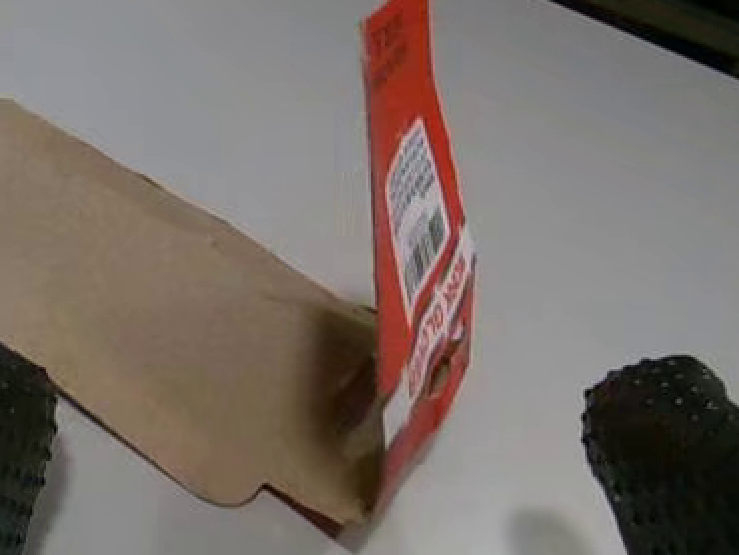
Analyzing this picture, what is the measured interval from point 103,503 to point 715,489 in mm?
72

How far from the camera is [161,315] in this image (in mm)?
132

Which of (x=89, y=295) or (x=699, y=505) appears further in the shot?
(x=89, y=295)

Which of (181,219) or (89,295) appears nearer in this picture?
(89,295)

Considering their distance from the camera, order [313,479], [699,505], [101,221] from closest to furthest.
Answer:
1. [699,505]
2. [313,479]
3. [101,221]

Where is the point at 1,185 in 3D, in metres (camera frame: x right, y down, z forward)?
(-0.065, -0.016, 0.137)

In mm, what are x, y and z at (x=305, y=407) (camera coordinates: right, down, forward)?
(-11, 21, 130)

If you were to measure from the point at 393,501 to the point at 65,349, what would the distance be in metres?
0.056

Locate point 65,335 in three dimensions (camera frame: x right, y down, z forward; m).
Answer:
(-0.047, 0.009, 0.120)

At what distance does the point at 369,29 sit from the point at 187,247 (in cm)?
6.5

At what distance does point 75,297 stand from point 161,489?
3.7 centimetres

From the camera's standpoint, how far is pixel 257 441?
120 millimetres

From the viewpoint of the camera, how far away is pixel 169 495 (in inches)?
4.25

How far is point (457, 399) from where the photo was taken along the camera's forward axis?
15.3cm

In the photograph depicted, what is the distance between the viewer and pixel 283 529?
0.112 m

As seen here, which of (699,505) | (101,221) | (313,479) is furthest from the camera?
(101,221)

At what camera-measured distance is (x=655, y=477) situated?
8.7 centimetres

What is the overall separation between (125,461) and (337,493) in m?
0.032

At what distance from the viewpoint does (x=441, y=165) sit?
12.5 centimetres

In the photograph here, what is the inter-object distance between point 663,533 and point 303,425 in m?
0.058

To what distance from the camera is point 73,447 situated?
10.7 centimetres

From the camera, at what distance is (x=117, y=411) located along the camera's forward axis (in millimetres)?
113

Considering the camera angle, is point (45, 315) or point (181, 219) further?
point (181, 219)
